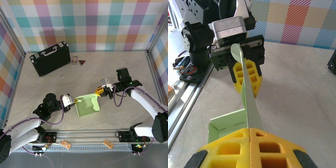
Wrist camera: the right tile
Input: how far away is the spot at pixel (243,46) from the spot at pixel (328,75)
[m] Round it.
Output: 0.41 m
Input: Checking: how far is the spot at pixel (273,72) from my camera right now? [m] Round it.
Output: 0.51 m
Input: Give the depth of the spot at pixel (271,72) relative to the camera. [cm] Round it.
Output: 50 cm
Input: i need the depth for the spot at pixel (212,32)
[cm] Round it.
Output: 42 cm
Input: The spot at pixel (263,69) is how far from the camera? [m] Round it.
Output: 0.52 m
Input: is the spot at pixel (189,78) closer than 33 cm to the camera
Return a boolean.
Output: false
